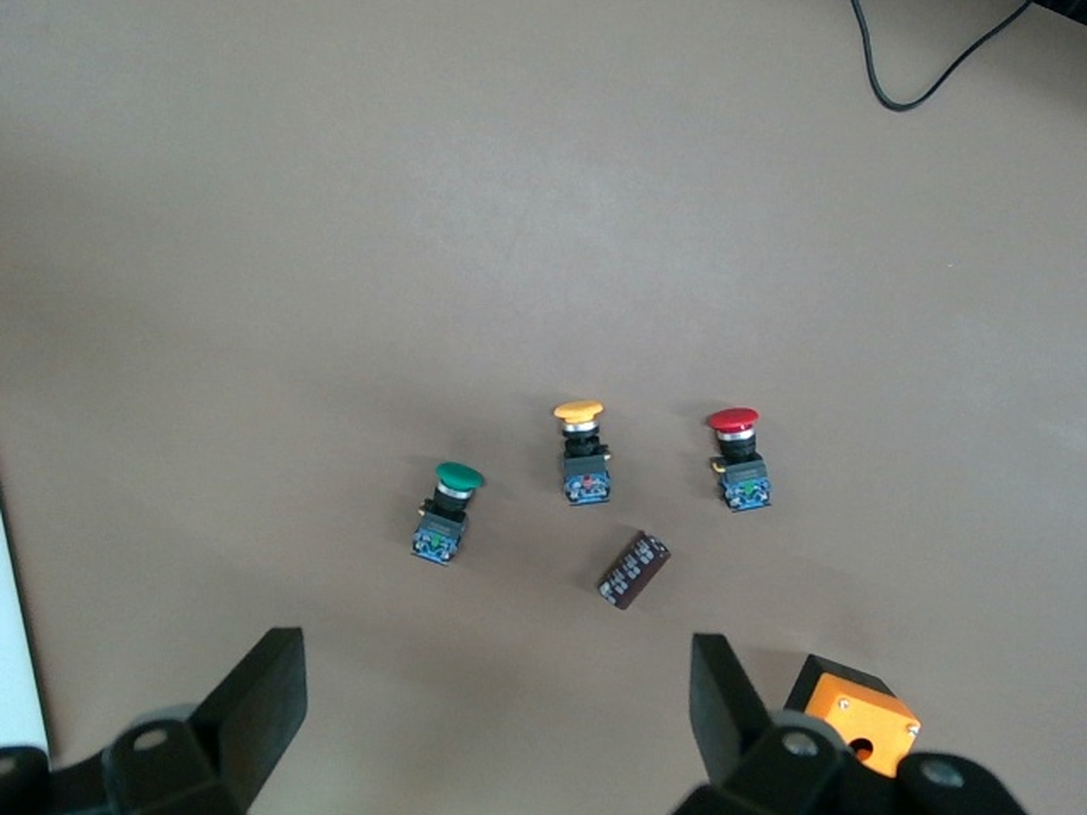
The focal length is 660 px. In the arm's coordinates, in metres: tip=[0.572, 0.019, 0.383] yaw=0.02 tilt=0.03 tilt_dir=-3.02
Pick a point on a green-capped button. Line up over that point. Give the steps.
Green-capped button: at (447, 511)
Spot straight below the gripper: (541, 427)
Offset right in the image ≈ -0.076 m
Offset up in the image ≈ -0.064 m
Image right, in the arm's axes = (cos(yaw), sin(yaw)) = (cos(0.02), sin(0.02)) = (1.000, 0.020)
Image up, in the arm's axes = (-sin(yaw), cos(yaw)) = (-0.020, 1.000)
Move = offset right * image right + offset up * image up = -0.076 * (1.000, 0.020) + (-0.064) * (-0.020, 1.000) = (-0.075, -0.066) m
Goal = tip + move = (0.572, 0.019) + (-0.075, -0.066) = (0.497, -0.047) m
Distance to move = sqrt((-0.075)^2 + (-0.066)^2) = 0.100 m
Lined up already (within 0.02 m)? 0.100 >= 0.02, so no
